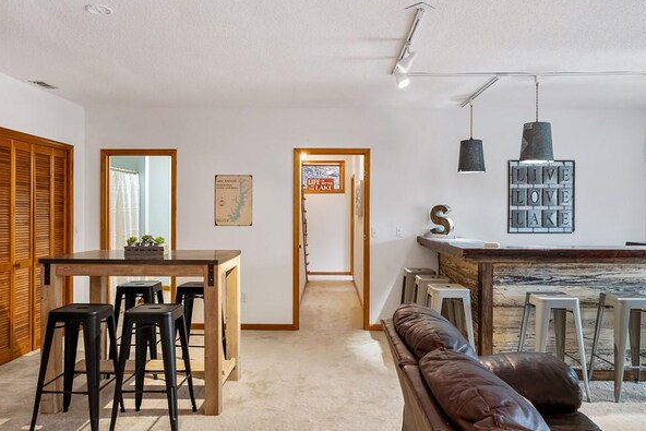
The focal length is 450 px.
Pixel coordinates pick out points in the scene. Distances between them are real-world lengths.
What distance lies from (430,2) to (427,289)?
2.39 m

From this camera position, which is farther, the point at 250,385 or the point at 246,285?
the point at 246,285

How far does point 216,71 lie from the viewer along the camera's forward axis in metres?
3.63

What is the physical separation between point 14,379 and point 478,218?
4559mm

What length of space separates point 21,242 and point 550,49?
459cm

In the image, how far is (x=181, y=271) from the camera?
9.37 ft

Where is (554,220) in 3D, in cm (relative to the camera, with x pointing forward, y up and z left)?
(494, -6, -258)

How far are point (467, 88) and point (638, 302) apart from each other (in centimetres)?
223

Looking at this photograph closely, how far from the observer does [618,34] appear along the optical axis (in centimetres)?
280

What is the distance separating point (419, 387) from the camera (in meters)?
1.46

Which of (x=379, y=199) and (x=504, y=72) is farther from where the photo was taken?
(x=379, y=199)

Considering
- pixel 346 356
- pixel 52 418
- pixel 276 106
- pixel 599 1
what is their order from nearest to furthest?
1. pixel 599 1
2. pixel 52 418
3. pixel 346 356
4. pixel 276 106

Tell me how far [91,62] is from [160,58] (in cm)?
59

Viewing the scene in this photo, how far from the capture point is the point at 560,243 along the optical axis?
4957 mm

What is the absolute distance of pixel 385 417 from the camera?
2864 mm

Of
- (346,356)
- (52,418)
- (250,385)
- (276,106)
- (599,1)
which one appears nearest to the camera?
(599,1)

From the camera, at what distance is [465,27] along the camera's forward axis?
2725 millimetres

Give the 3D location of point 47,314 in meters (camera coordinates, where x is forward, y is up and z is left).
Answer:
(2.79, -0.62, 1.71)

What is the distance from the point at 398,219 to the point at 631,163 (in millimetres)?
2658

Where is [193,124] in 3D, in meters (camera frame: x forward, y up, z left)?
(4.97, 1.01, 1.44)

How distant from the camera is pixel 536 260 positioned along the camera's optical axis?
3.31 meters

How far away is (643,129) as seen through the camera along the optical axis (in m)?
4.93

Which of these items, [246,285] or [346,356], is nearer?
[346,356]
